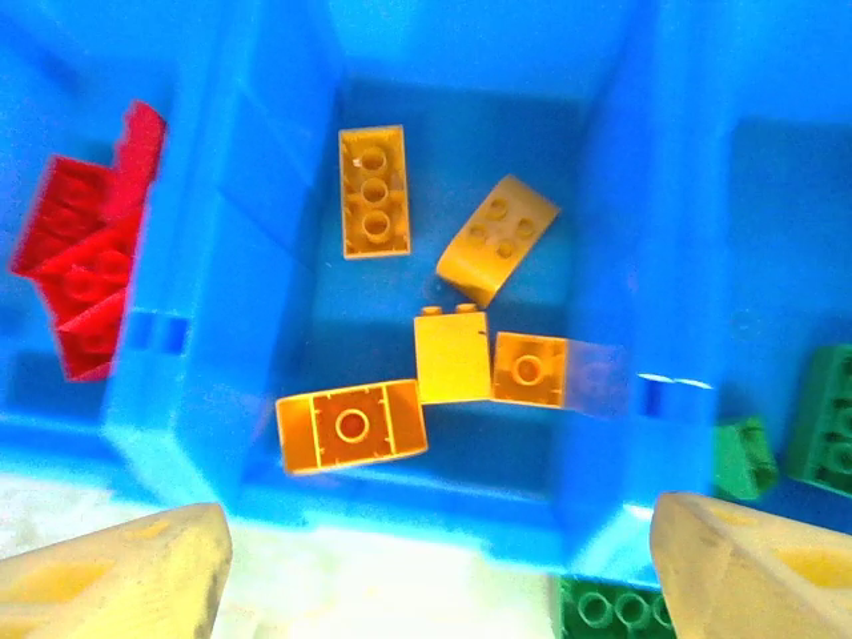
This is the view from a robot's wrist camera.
the blue tray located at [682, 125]/the small green brick located at [590, 609] closer to jaws:
the blue tray
